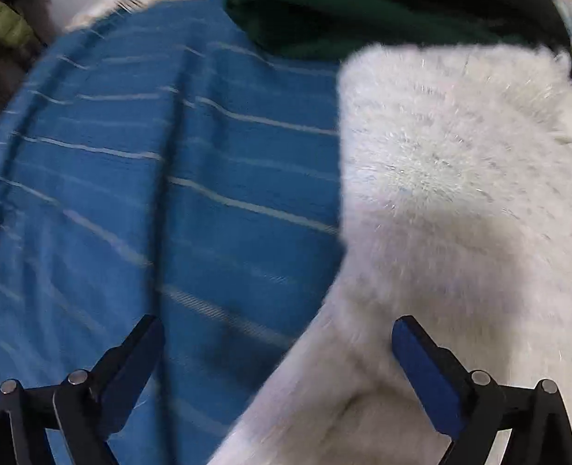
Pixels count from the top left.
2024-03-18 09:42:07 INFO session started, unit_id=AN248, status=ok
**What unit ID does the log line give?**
The unit ID in the log line is AN248.

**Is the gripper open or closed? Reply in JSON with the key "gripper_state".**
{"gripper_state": "open"}

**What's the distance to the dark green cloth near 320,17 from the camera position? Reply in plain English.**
About 186mm.

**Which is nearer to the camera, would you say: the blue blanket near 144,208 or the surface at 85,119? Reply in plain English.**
Going with the blue blanket near 144,208.

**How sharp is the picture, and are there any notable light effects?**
The picture is a little soft, with patches of bright light and shadow falling across the fabric.

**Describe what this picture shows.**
A robot gripper with two dark fingers is above a crumpled white cloth lying on a blue striped fabric, with a dark green cloth at the top.

